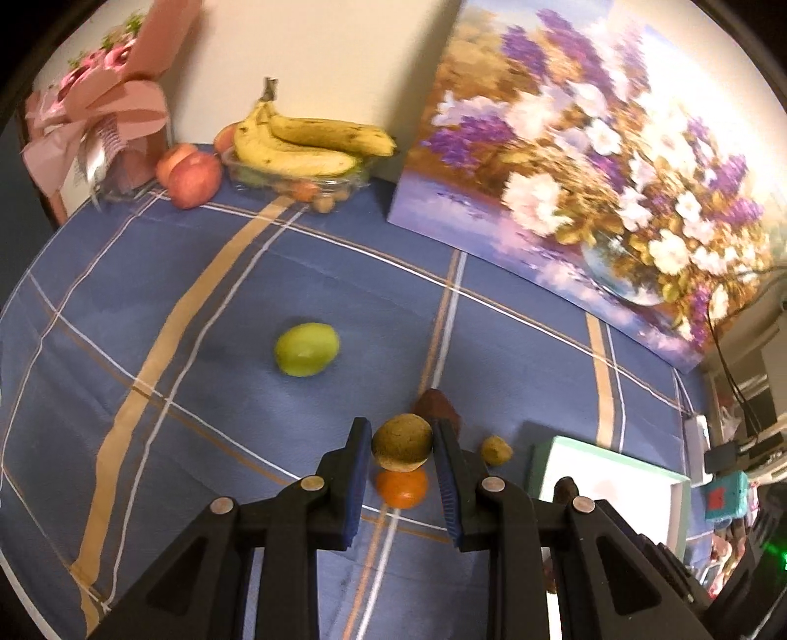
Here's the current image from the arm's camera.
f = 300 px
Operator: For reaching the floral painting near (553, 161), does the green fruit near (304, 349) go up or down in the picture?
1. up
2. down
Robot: 1
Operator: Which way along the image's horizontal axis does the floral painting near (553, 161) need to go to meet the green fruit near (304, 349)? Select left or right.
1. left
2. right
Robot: 1
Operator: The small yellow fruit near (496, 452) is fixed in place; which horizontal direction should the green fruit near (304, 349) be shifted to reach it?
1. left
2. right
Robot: 2
